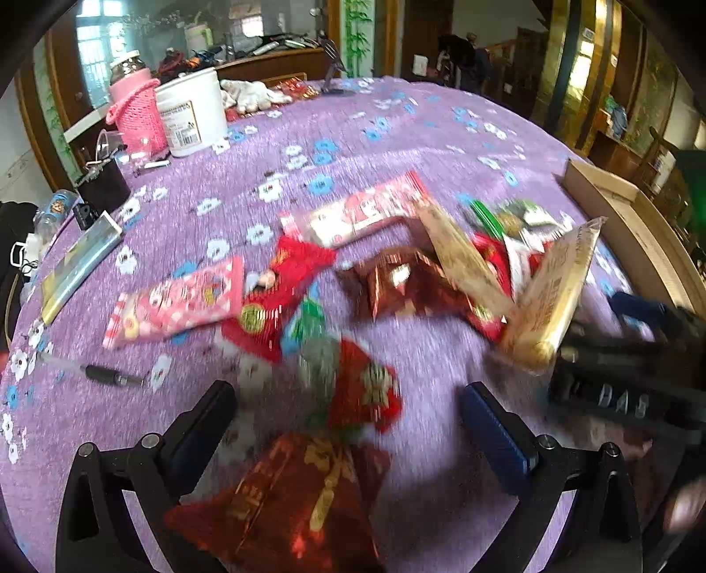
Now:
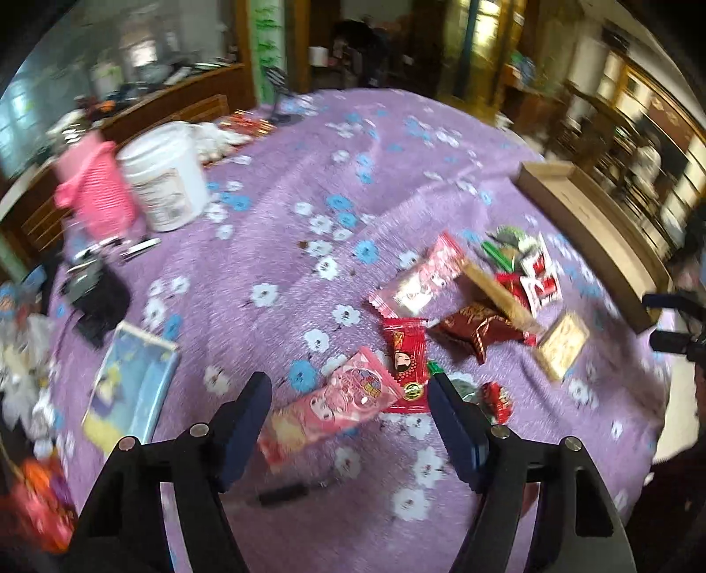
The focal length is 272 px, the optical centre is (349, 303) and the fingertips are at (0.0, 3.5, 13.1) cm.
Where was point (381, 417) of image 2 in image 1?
[216, 341]
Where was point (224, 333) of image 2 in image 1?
[155, 226]
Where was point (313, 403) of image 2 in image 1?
[155, 288]
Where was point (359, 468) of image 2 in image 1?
[161, 383]
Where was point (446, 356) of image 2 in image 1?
[343, 307]
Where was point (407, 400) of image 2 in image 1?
[242, 329]
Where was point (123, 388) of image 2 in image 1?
[77, 255]
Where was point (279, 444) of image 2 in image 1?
[118, 320]
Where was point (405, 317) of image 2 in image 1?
[309, 242]
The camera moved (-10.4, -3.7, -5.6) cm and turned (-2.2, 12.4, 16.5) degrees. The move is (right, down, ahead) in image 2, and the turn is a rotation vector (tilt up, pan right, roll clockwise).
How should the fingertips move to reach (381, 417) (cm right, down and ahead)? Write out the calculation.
Same point in image 1: (216, 341)
Lens distortion: small
Corrected for the turn = (216, 341) rotated by (2.2, -12.4, -16.5) degrees = (153, 385)
Parallax in x = 153 − 381 = -228 px
Pixels from centre = 153 − 349 = -196 px
Depth = (focal length × move right − pixels from centre × move ahead) / parallax = (272 × (-10.4) − (-196) × (-5.6)) / (-228) = (-2828.8 − 1097.6) / (-228) = -3926.4 / (-228) = 17.2 cm
Right of the camera ≈ 2.2 cm
Down from the camera ≈ 7.7 cm
From the fingertips = (right, down, depth) − fingertips = (2.2, 7.7, 17.2) − (0.0, 3.5, 13.1) = (2.2, 4.2, 4.1) cm
Between the fingers? no
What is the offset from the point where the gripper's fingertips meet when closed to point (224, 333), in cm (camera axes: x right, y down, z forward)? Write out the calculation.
Same point in image 1: (155, 226)
Lens distortion: too large to triangulate
Estimated depth ≈ 19.0 cm
Right of the camera ≈ -9.5 cm
Down from the camera ≈ 2.3 cm
From the fingertips = (right, down, depth) − fingertips = (-9.5, 2.3, 19.0) − (0.0, 3.5, 13.1) = (-9.5, -1.2, 5.9) cm
Between the fingers? no
